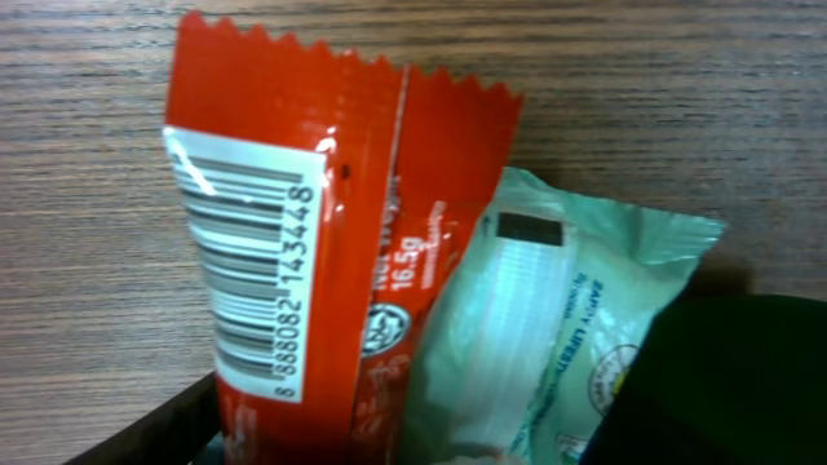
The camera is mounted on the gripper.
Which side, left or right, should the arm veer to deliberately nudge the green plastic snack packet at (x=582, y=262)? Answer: right
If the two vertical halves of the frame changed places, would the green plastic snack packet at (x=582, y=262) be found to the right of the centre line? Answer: no
